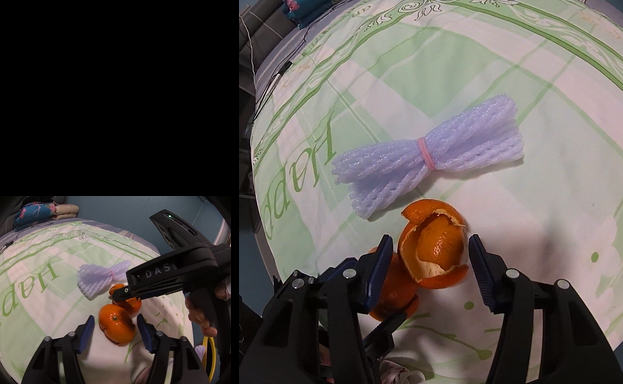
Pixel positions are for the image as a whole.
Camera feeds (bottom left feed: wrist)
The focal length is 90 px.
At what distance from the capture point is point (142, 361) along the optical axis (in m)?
0.11

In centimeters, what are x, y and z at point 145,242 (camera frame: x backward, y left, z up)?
(-100.5, -39.9, 69.7)

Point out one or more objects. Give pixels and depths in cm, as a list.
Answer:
- bed cover [43, 257]: 18.3 cm

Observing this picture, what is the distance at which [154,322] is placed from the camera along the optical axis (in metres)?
0.17

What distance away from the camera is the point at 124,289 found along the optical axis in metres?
0.12

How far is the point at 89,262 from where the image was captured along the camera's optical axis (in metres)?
0.23

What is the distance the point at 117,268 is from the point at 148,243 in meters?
1.17

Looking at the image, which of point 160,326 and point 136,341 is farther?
point 160,326

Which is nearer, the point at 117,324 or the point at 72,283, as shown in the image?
the point at 117,324

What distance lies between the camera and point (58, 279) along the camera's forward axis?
153mm

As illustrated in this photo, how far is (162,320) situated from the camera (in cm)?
17.5

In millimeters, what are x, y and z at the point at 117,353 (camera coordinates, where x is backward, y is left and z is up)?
(-108, -2, -85)

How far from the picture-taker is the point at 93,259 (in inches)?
9.84

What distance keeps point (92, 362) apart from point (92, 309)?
84 millimetres

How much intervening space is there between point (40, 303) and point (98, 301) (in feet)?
0.36

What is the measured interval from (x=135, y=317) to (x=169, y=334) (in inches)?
3.62

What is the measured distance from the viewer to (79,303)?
0.14 meters

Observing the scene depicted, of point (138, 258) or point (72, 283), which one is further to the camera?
point (138, 258)
